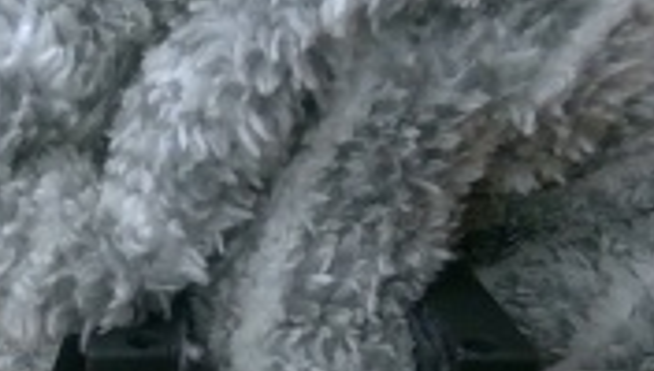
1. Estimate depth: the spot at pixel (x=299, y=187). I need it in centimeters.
approximately 8.1 centimeters
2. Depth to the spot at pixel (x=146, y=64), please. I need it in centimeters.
approximately 8.0 centimeters
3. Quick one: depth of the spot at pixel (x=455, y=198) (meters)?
approximately 0.087 meters
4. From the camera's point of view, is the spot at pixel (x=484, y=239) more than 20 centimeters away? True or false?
false
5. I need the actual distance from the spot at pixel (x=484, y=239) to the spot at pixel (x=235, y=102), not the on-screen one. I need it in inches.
approximately 1.6 inches
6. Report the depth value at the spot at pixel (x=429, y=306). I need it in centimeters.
approximately 8.3 centimeters
